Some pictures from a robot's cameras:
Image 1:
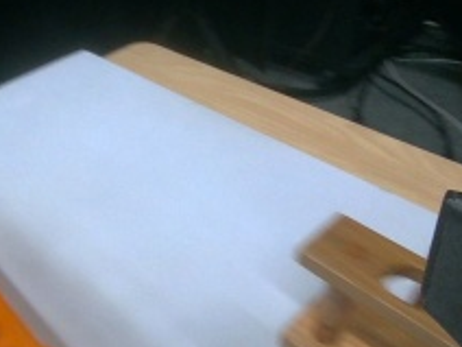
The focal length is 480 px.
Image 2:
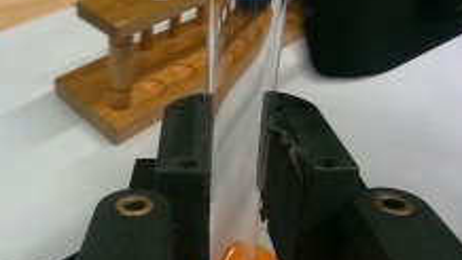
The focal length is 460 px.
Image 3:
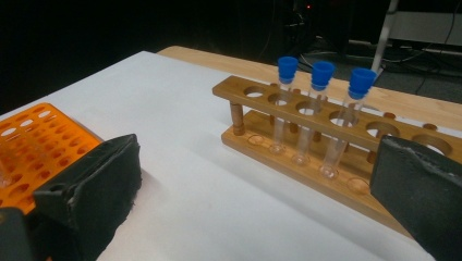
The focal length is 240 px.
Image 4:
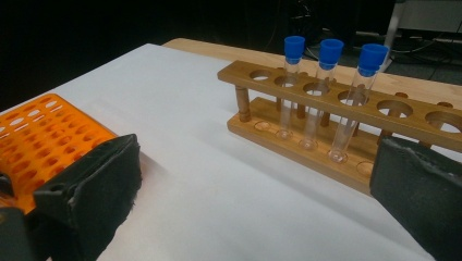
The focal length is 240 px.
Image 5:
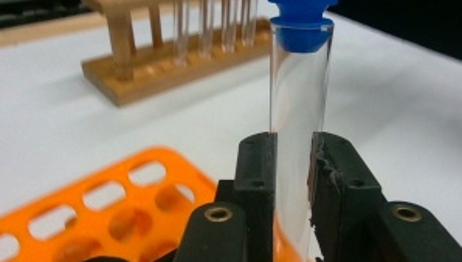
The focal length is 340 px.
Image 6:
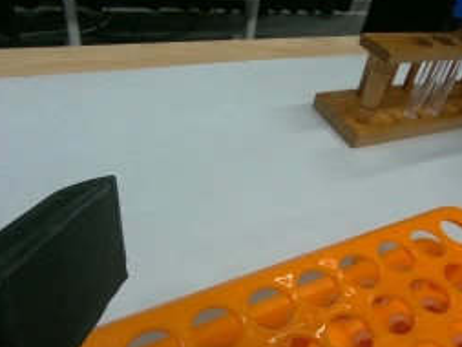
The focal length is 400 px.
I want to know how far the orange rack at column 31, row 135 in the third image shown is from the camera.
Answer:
30.3cm
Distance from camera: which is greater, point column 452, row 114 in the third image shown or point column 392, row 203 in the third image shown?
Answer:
point column 452, row 114 in the third image shown
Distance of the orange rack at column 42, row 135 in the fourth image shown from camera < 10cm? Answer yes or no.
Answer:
no
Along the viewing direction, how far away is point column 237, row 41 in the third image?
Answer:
160.0cm
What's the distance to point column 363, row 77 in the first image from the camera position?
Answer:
181.1cm
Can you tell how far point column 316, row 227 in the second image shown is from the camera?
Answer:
8.1cm
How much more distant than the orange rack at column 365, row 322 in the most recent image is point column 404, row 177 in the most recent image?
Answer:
15.4cm
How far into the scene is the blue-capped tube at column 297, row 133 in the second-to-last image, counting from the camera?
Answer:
7.6cm
